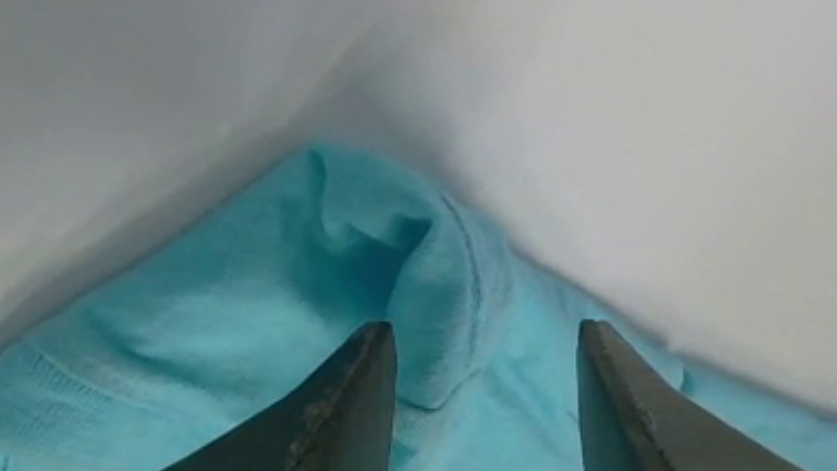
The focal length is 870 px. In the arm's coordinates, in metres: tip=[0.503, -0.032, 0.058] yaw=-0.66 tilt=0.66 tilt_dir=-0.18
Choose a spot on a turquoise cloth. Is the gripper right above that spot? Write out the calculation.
Turquoise cloth: at (195, 342)
Where the gripper would land: (450, 311)
Error right in the picture ≈ -0.039 m
Error up in the picture ≈ -0.006 m
Picture right, in the arm's axes = (cos(yaw), sin(yaw)) = (cos(-0.66), sin(-0.66)) = (0.790, -0.613)
Picture up, in the arm's axes = (-sin(yaw), cos(yaw)) = (0.613, 0.790)
Move = error right * picture right + error up * picture up = -0.039 * (0.790, -0.613) + (-0.006) * (0.613, 0.790) = (-0.034, 0.019) m
Target = tip + move = (0.503, -0.032) + (-0.034, 0.019) = (0.469, -0.013) m
Length of the move = sqrt((-0.034)^2 + 0.019^2) = 0.039 m
Lined up (within 0.02 m)? 0.039 >= 0.02, so no
